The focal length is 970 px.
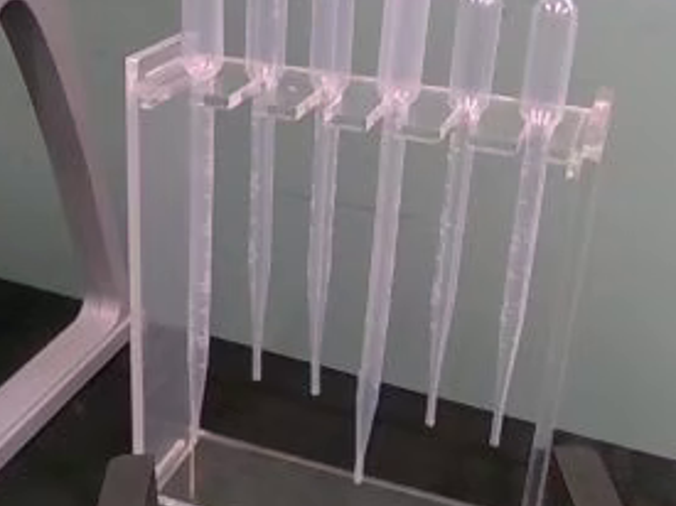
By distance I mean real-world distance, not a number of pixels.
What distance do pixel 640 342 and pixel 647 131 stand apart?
0.171 metres

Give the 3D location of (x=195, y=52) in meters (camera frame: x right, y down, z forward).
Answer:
(-0.049, -0.069, 0.325)

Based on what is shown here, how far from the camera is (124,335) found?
1.670 ft

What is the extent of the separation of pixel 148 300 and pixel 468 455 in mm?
166

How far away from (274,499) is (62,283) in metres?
0.606

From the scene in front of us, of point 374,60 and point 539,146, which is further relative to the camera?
point 374,60

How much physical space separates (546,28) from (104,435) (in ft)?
0.911

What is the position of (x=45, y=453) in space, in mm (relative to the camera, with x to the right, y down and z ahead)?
(-129, 88, 429)

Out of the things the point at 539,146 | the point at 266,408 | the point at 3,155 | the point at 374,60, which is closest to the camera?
the point at 539,146

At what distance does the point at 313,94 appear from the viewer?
30.9cm

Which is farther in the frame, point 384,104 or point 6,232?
point 6,232

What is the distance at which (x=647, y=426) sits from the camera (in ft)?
2.577

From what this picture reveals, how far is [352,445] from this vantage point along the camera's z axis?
1.447 ft

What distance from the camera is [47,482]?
1.352 ft

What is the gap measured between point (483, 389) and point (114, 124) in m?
0.390

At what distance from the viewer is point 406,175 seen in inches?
30.04

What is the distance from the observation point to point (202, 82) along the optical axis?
32.1cm

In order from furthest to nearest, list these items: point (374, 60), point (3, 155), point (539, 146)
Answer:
point (3, 155) → point (374, 60) → point (539, 146)

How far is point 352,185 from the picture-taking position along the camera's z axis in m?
0.783

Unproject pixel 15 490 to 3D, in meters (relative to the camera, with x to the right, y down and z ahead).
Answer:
(-0.135, 0.099, 0.408)

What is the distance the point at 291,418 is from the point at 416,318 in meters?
0.376

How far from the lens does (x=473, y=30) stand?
28.5 centimetres

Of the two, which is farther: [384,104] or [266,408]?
[266,408]
